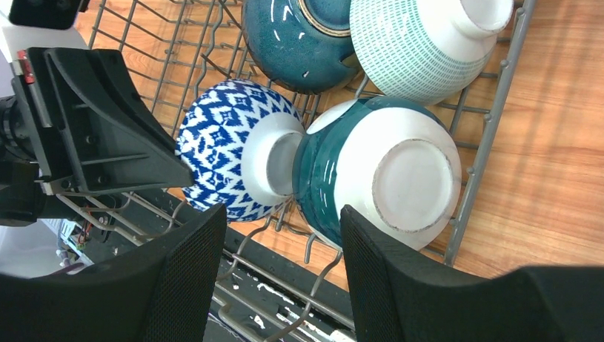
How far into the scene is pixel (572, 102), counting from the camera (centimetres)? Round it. ~22 cm
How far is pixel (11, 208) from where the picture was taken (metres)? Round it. ~0.39 m
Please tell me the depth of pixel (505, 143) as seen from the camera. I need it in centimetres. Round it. ~24 cm
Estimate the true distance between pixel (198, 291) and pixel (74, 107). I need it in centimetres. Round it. ~18 cm
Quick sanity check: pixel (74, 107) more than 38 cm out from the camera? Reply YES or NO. NO
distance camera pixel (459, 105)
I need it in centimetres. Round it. ~26 cm
